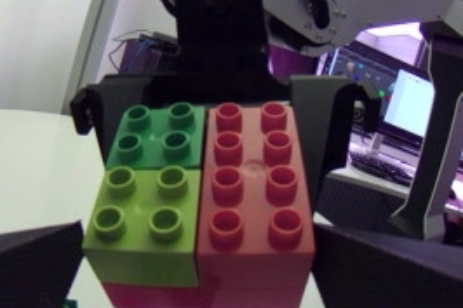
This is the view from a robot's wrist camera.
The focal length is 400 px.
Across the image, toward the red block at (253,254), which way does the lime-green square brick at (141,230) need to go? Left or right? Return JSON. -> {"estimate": "right"}
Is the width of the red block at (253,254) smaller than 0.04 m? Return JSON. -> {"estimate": true}
